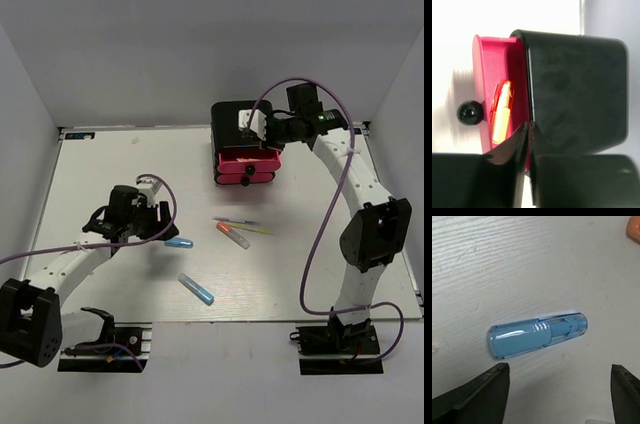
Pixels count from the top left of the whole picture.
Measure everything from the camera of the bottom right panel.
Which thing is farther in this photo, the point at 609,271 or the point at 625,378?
the point at 609,271

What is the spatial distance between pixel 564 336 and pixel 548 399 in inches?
2.34

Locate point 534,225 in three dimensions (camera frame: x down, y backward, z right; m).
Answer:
(-0.077, -0.227, -0.001)

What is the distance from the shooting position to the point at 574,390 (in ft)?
0.80

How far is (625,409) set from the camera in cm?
9.9

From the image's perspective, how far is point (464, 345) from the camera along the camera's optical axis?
215mm

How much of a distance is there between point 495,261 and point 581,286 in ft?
0.25

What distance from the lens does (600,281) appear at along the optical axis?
9.72 inches

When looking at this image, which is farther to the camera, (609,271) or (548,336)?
(609,271)

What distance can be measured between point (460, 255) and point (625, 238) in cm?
14.9

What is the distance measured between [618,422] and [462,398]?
2.67 inches

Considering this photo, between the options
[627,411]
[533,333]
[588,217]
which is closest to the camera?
[627,411]

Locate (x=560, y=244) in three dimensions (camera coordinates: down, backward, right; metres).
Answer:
(-0.064, -0.234, 0.021)

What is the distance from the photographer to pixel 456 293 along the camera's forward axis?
0.21m

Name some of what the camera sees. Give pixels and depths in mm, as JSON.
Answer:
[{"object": "stubby blue marker", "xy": [536, 335], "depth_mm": 218}]

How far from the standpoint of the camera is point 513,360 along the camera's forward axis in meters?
0.23

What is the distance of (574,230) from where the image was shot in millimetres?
237

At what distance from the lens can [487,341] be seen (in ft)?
0.72
